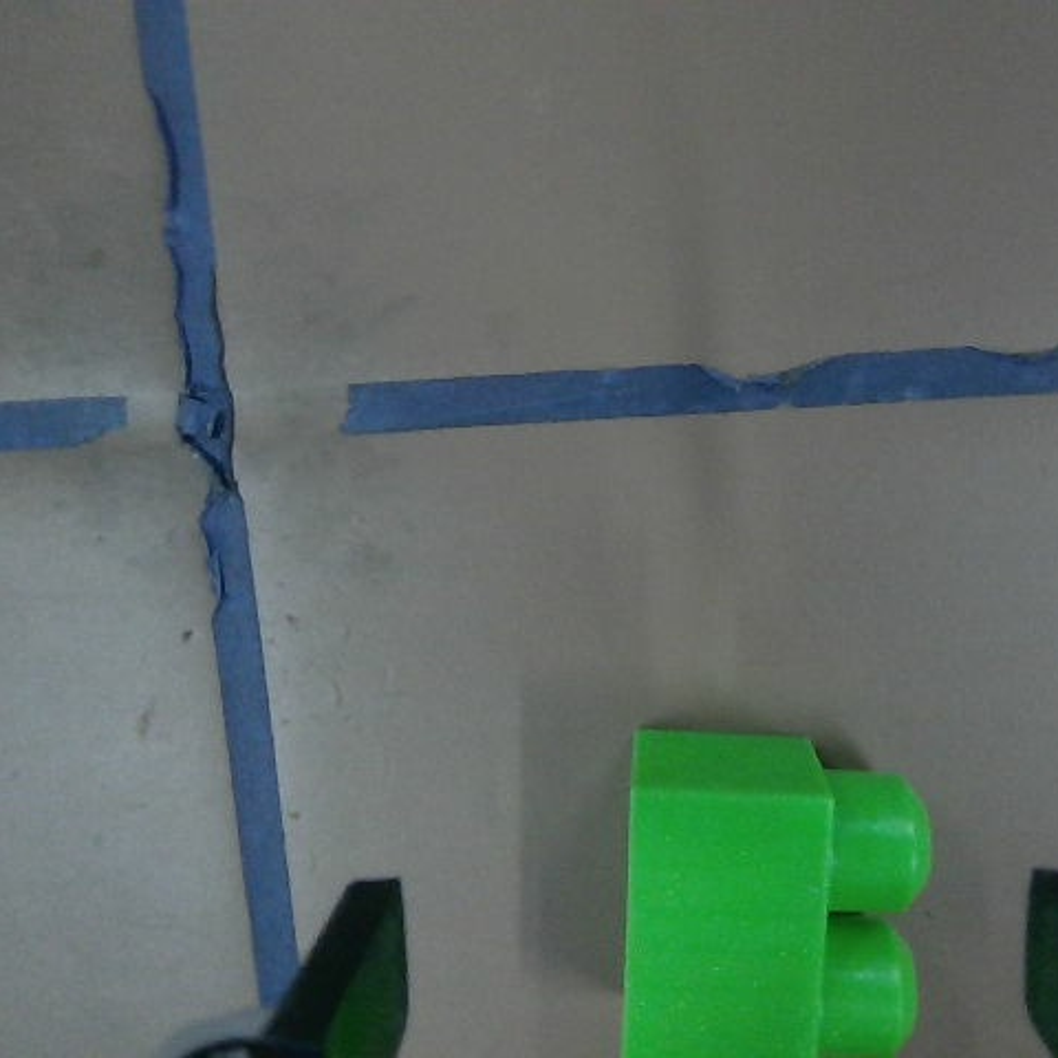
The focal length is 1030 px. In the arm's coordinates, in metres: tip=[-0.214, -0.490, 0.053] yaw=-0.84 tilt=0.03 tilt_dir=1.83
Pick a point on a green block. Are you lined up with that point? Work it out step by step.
Green block: pixel (770, 854)
Where the gripper would land: (704, 828)
Offset right in the picture ≈ 0.012 m
Offset up in the picture ≈ -0.005 m
Picture right, in the arm's axes = (cos(yaw), sin(yaw)) = (cos(-0.84), sin(-0.84)) = (0.667, -0.745)
Picture up, in the arm's axes = (-sin(yaw), cos(yaw)) = (0.745, 0.667)
Move = offset right * picture right + offset up * picture up = 0.012 * (0.667, -0.745) + (-0.005) * (0.745, 0.667) = (0.004, -0.012) m
Target = tip + move = (-0.214, -0.490) + (0.004, -0.012) = (-0.210, -0.502) m
Length of the move = sqrt(0.004^2 + (-0.012)^2) = 0.013 m
Lined up (within 0.02 m)? 0.013 < 0.02, so yes
